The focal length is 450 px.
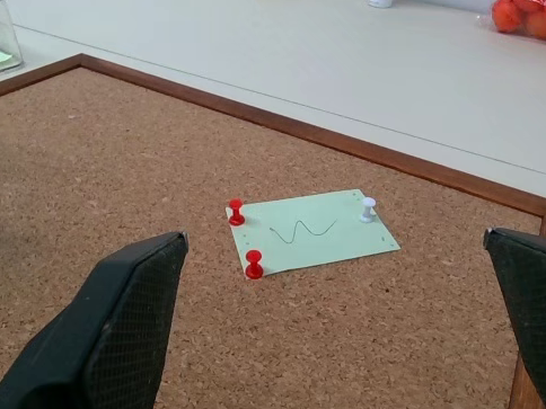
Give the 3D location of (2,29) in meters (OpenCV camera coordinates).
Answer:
(-0.232, -0.150, 0.386)

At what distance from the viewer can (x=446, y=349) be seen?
0.165 meters

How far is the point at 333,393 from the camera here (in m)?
0.150

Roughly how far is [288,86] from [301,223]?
19.8cm

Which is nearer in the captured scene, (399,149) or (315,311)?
(315,311)

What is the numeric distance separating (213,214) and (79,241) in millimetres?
63

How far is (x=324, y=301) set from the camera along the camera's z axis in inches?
7.17

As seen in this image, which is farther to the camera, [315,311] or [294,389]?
[315,311]

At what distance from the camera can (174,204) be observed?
23.0 cm

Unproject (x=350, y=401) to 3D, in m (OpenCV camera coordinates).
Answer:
(0.026, 0.067, 0.148)

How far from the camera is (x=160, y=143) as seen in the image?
27.8 centimetres

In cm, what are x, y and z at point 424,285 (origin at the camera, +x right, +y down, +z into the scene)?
(6.6, 3.6, 19.0)

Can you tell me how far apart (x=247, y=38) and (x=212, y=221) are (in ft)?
1.038

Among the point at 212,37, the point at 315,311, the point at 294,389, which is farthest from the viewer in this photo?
the point at 212,37

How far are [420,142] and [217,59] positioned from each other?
21.6 centimetres

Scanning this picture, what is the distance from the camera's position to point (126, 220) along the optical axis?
219 mm

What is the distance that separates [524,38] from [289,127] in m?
0.403

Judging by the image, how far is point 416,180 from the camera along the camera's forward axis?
25.4 centimetres

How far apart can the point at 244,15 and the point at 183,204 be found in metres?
0.391

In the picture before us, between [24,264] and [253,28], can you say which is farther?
[253,28]

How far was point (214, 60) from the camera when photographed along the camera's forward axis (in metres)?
0.423

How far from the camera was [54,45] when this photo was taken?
1.438ft

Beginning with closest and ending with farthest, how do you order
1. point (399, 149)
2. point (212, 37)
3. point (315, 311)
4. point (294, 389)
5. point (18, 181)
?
point (294, 389), point (315, 311), point (18, 181), point (399, 149), point (212, 37)
